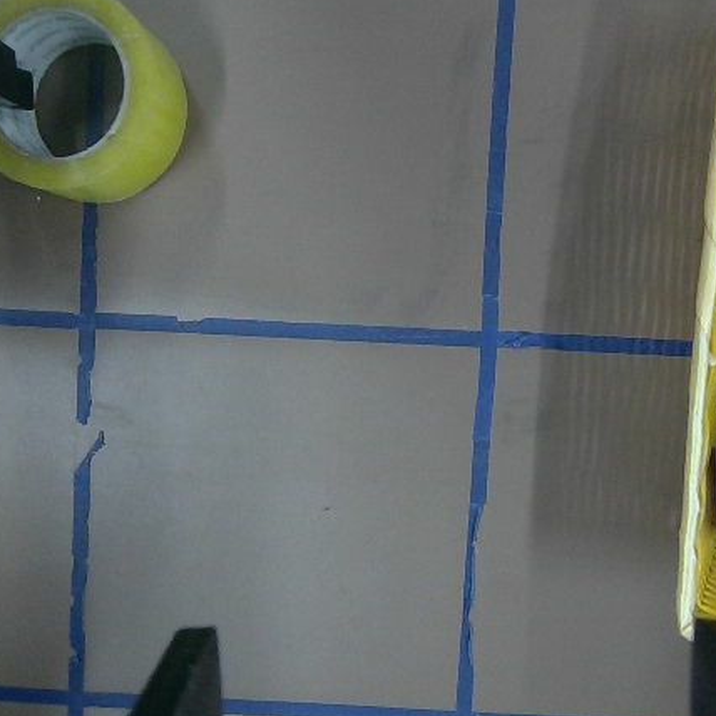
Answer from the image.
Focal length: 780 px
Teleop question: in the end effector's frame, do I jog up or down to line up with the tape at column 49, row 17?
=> up
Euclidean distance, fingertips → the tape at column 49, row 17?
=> 40.7 cm
